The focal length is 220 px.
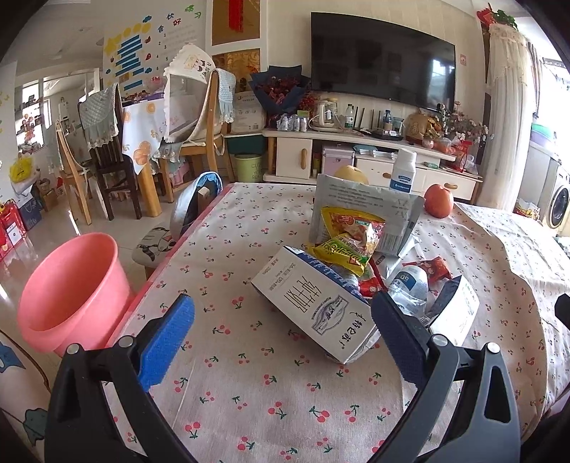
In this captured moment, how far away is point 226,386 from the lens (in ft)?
0.506

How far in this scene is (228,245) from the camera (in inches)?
12.90

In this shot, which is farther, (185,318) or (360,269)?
(360,269)

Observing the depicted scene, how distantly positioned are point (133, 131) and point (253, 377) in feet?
4.470

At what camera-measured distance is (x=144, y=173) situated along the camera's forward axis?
3.754ft

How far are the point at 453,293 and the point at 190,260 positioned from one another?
1.124ft

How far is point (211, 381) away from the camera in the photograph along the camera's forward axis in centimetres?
15.7

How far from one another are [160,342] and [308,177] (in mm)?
1508

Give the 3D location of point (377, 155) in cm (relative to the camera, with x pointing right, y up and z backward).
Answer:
(64.1, 53.1, -137.1)

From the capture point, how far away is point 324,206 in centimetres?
28.1

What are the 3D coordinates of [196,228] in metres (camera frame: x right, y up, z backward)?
(-0.158, 0.006, -0.369)

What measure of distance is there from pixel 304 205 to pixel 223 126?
1403 mm

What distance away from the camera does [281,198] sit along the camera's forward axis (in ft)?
1.537

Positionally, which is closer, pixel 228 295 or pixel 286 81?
pixel 228 295

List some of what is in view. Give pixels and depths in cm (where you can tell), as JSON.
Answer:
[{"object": "crushed clear bottle", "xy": [411, 285]}, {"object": "grey paper bag", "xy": [364, 207], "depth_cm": 26.4}, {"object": "yellow snack bag", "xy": [348, 241], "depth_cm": 24.3}, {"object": "cherry-print tablecloth", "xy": [250, 375], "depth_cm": 16.6}, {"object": "TV cabinet", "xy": [357, 160], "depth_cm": 137.1}, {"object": "pink bin", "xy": [71, 293]}]

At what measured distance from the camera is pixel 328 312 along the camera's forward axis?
181 mm

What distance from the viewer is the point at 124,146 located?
92.6cm

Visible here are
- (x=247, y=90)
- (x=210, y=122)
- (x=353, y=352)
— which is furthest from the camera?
(x=247, y=90)
